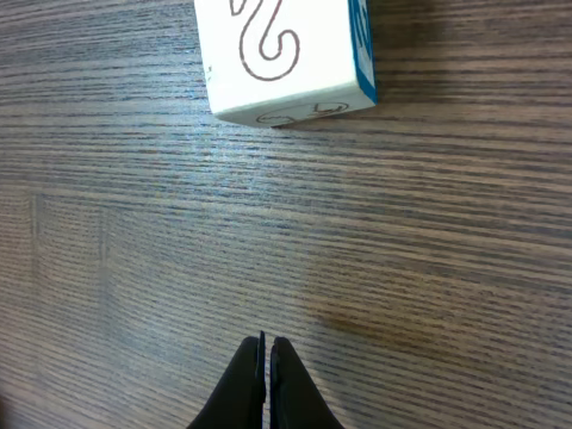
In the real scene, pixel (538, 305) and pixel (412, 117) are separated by 2 inches, point to point.
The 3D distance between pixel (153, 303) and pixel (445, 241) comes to 4 inches.
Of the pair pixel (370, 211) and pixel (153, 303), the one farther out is pixel (153, 303).
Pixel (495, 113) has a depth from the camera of 3 inches.
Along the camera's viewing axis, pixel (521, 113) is 3 inches out.
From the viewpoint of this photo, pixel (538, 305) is 4 inches away.
